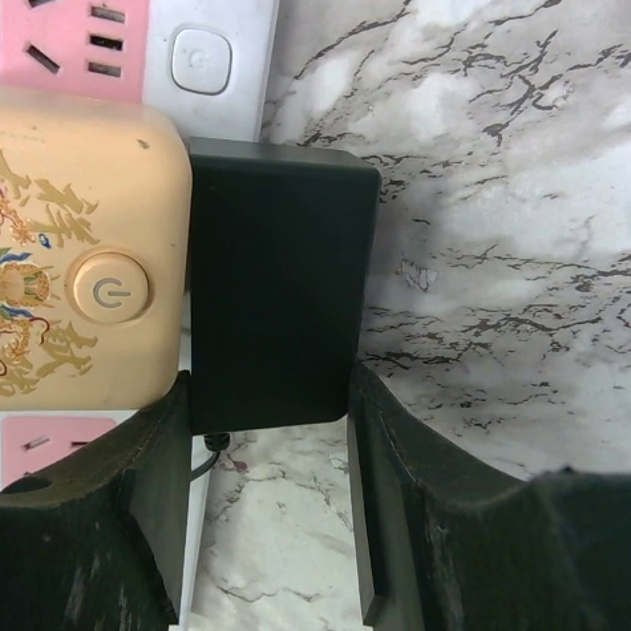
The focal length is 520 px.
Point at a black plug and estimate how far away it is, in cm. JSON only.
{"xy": [272, 261], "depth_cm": 12.4}
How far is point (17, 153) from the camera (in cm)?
8.9
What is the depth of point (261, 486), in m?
0.197
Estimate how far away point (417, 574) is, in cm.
6.7
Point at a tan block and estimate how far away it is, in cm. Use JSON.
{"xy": [21, 246], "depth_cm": 9.4}
